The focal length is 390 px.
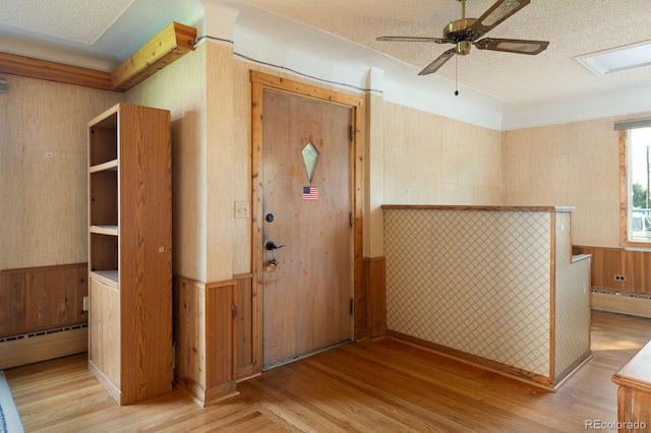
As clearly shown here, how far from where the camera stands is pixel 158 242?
2.73 meters

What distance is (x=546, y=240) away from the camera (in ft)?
9.20

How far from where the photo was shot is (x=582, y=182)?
5.12 meters

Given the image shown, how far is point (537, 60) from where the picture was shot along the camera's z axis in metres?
3.62

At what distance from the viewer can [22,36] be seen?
2959 millimetres

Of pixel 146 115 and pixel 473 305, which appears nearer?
pixel 146 115

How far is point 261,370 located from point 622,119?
16.7ft

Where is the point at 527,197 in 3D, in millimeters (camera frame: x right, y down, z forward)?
(2919, -272, 5656)

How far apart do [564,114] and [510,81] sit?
5.10 ft

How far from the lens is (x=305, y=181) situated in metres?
3.38

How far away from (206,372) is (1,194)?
7.26 feet

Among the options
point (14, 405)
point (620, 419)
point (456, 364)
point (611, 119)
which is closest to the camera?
point (620, 419)

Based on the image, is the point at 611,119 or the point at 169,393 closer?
the point at 169,393

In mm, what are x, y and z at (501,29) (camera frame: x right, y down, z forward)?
(1313, -1389, 2912)

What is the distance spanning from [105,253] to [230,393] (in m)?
1.55

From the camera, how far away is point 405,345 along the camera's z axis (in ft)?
12.2

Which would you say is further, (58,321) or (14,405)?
(58,321)

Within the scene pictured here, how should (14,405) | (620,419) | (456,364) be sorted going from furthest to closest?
1. (456,364)
2. (14,405)
3. (620,419)

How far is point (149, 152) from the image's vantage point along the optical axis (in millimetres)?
2686

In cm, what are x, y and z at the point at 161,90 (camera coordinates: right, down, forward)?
(-130, -99, 309)

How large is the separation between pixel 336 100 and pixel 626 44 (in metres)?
2.40

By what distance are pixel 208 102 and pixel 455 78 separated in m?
2.75

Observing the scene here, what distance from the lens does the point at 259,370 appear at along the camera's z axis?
3.05 meters
